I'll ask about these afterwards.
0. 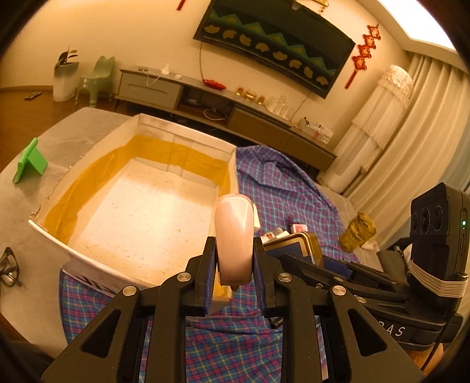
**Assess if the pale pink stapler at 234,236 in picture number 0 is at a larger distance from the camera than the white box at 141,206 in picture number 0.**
Nope

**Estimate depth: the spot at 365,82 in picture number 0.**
Approx. 136cm

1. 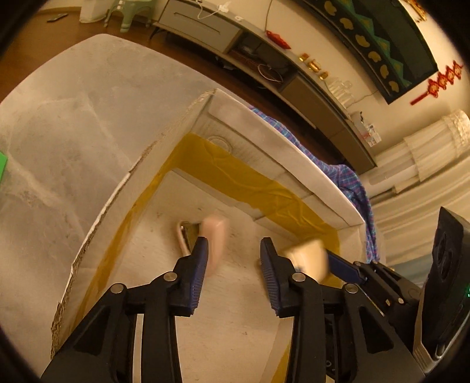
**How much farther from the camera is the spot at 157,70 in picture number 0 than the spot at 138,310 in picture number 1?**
127cm

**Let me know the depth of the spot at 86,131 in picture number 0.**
Approx. 38cm

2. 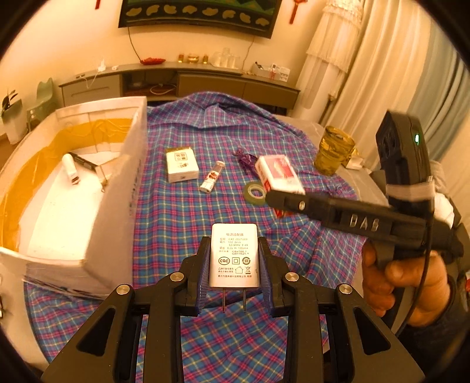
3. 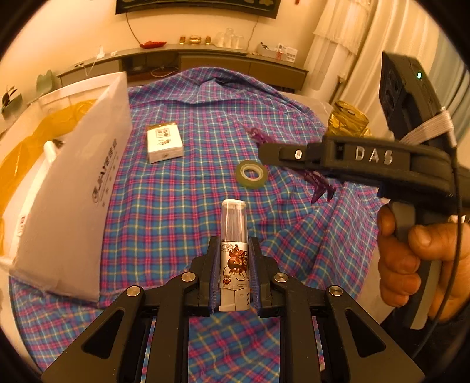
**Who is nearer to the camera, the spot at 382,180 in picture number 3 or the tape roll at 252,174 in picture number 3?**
The spot at 382,180 in picture number 3

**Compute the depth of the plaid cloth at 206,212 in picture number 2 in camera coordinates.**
Approx. 28cm

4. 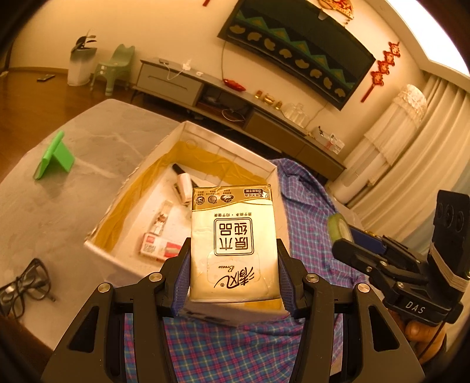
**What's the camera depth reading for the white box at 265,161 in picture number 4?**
Approx. 38cm

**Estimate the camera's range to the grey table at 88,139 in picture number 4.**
Approx. 33cm

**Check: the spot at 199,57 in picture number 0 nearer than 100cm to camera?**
Nope

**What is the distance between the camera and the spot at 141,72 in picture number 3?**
Approx. 111cm

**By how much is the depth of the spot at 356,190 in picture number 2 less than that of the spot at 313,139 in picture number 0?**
123cm

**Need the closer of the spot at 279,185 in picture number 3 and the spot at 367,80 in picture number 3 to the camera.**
The spot at 279,185 in picture number 3

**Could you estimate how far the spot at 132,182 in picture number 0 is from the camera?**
Approx. 34cm

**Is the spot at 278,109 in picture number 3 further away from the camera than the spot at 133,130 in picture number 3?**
Yep

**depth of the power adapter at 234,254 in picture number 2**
Approx. 11cm

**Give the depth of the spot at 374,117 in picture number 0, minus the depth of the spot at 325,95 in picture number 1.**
23cm

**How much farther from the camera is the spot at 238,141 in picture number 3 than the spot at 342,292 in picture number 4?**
24cm

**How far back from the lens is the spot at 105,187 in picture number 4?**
Approx. 29cm

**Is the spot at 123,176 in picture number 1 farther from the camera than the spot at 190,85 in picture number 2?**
Nope

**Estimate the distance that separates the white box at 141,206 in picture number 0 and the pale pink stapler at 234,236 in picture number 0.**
Approx. 27cm

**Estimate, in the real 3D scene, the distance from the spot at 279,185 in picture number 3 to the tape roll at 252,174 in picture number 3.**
Approx. 4cm

